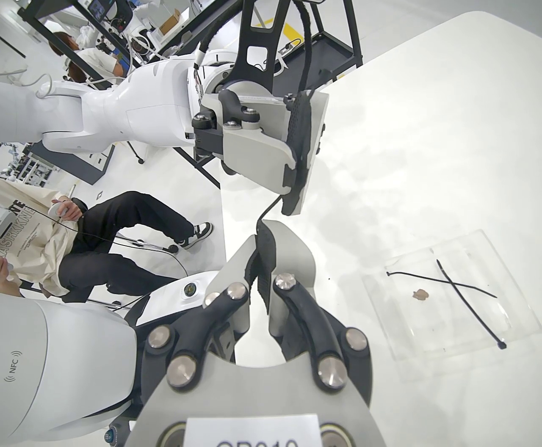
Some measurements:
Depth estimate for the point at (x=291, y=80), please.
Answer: ~854 millimetres
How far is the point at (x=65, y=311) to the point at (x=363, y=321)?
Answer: ~467 millimetres
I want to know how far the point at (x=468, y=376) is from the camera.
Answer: ~167 millimetres
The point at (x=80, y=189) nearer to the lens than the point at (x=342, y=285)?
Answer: no
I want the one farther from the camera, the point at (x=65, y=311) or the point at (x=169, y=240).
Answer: the point at (x=169, y=240)
